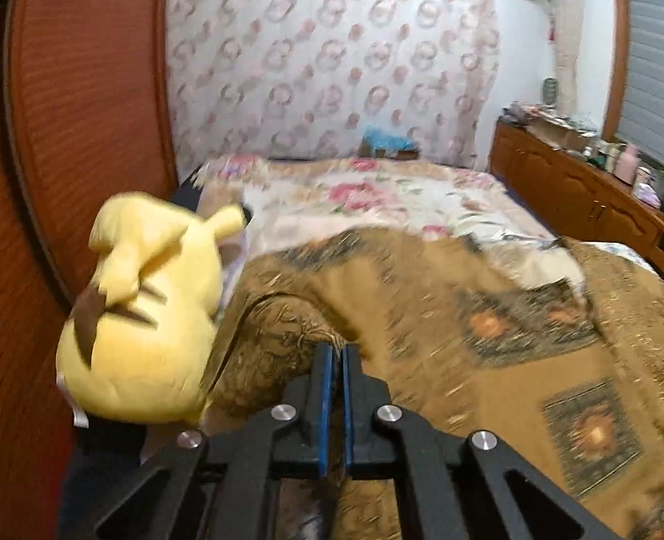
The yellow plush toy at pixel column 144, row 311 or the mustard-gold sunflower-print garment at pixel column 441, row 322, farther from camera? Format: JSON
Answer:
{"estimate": "yellow plush toy"}
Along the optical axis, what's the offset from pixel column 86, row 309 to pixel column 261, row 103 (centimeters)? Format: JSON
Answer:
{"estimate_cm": 143}
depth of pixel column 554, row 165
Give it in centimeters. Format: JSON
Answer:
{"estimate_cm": 139}
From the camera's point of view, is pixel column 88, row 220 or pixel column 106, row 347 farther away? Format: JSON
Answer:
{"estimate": "pixel column 88, row 220"}
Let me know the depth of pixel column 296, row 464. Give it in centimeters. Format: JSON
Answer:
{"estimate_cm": 6}
